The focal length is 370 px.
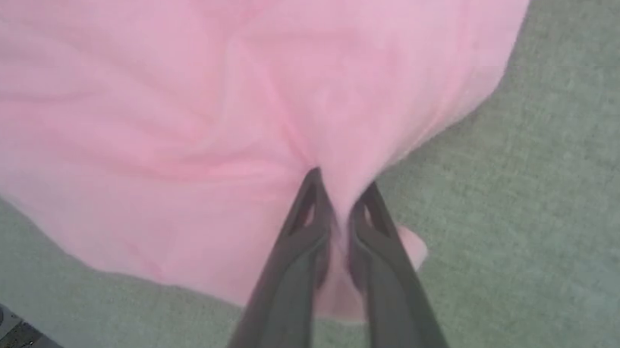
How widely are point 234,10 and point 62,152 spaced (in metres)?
0.080

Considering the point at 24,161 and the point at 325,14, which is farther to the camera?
the point at 24,161

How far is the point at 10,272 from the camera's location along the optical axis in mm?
162

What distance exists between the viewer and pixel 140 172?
0.430 feet

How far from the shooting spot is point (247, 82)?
0.386 feet

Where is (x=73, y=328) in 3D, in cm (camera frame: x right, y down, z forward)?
(-9.5, 6.2, 15.6)

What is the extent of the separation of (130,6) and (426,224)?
0.423ft

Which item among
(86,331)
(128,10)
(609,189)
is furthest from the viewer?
(86,331)

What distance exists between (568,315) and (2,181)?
199 millimetres

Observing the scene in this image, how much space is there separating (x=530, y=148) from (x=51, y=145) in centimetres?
16.2

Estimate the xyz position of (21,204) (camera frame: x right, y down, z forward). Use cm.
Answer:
(-11.0, 1.2, 14.5)

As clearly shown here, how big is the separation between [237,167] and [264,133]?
14mm

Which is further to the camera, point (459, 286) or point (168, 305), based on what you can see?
point (168, 305)

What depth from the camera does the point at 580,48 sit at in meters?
0.103

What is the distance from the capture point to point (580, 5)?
103 mm

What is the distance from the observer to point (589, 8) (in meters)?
0.102

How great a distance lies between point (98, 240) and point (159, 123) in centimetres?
4.9

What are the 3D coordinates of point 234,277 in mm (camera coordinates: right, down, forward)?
(-25, 34, 126)

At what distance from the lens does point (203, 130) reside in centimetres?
12.4

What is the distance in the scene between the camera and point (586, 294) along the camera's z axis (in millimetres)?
104

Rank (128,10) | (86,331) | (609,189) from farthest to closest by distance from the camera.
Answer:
(86,331) → (128,10) → (609,189)

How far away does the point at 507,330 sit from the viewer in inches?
4.36

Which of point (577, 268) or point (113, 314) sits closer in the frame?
point (577, 268)
